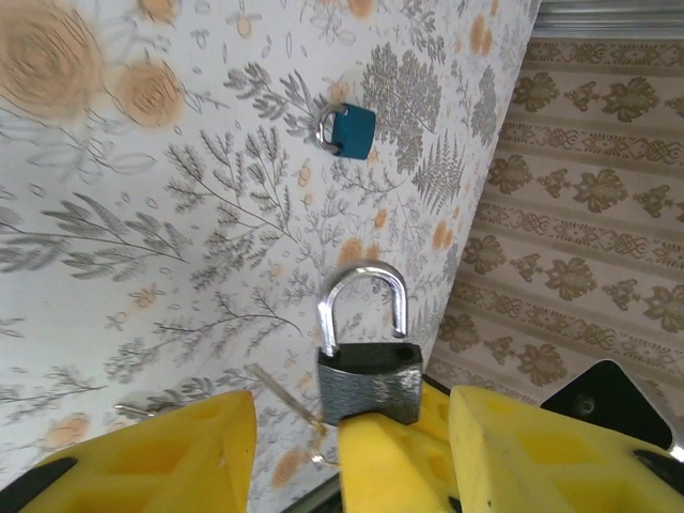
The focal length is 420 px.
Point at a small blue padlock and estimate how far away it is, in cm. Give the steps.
Position in the image: (350, 141)
Edge pixels: (342, 156), (349, 105)
Size in pixels = √((349 − 342)² + (156 − 105)²) = 51 px
Real size ≈ 3.5 cm
Depth = focal length × real size / size in pixels = 420 × 3.5 / 51 = 28.8 cm
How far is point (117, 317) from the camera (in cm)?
20.0
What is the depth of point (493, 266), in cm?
69.6
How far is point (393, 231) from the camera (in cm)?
43.1
